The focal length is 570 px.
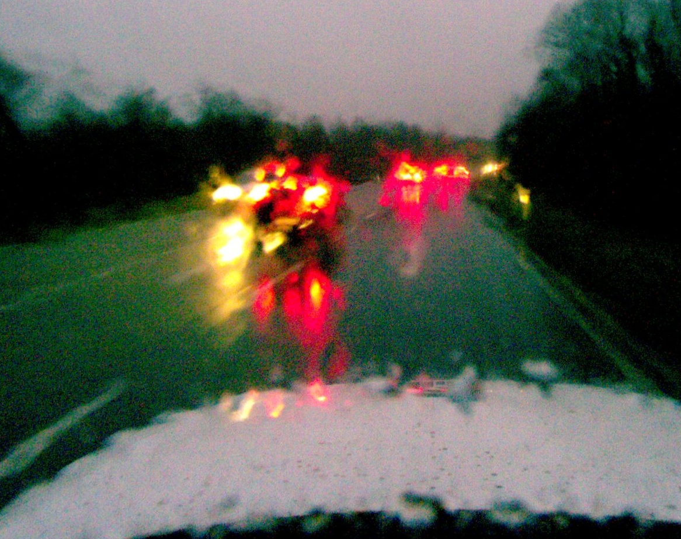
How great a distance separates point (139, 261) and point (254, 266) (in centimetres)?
244

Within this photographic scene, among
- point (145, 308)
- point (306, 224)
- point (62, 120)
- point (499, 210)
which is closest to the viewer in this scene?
point (145, 308)

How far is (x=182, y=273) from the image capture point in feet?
30.6

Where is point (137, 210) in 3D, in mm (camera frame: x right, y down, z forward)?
(-8212, -2507, 24825)

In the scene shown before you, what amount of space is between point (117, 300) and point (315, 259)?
4857 mm

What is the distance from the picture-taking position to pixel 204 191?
3640 cm

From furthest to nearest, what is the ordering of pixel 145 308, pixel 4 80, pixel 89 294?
pixel 4 80 → pixel 89 294 → pixel 145 308

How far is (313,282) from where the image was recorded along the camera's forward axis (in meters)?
11.9

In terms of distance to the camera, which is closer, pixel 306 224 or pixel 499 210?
pixel 306 224

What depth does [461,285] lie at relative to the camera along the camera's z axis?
23.5ft

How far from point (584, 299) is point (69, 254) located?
9.72 metres

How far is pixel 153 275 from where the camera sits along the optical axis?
946 centimetres

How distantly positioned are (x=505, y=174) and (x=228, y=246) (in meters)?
8.15

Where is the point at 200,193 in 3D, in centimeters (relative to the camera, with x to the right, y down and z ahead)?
(-857, -476, 3674)

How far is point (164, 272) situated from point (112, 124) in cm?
2490

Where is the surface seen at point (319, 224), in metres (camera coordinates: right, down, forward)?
(-0.39, -0.93, 11.79)

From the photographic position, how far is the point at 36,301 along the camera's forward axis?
25.3ft

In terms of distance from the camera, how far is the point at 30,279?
9.32 metres

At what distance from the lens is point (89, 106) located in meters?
31.8

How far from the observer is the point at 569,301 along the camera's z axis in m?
6.37

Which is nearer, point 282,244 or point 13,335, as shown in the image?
point 13,335

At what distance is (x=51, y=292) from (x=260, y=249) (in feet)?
13.7

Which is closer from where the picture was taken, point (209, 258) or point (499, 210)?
point (209, 258)
